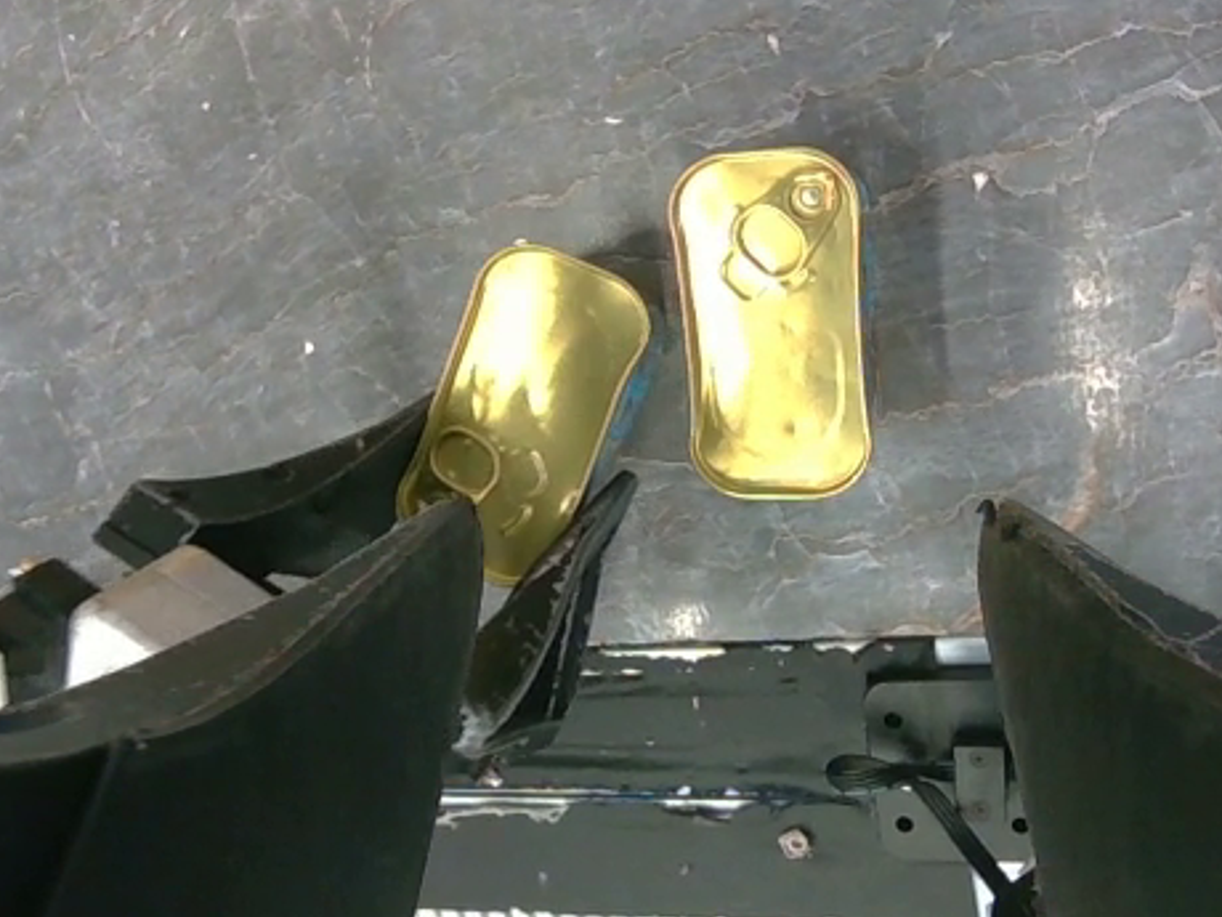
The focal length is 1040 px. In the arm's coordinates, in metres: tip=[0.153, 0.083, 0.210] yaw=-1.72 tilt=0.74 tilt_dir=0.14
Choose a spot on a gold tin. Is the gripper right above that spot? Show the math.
Gold tin: at (766, 224)
Going straight down, the gripper lands at: (863, 382)
Error right in the image ≈ -0.029 m
Error up in the image ≈ 0.045 m
Image right, in the arm's axes = (cos(yaw), sin(yaw)) = (cos(-1.72), sin(-1.72)) = (-0.149, -0.989)
Image up, in the arm's axes = (-sin(yaw), cos(yaw)) = (0.989, -0.149)
Move = error right * image right + error up * image up = -0.029 * (-0.149, -0.989) + 0.045 * (0.989, -0.149) = (0.049, 0.022) m
Target = tip + move = (0.153, 0.083) + (0.049, 0.022) = (0.202, 0.105) m
Distance to move = sqrt(0.049^2 + 0.022^2) = 0.054 m
Lined up (within 0.02 m)? 0.054 >= 0.02, so no
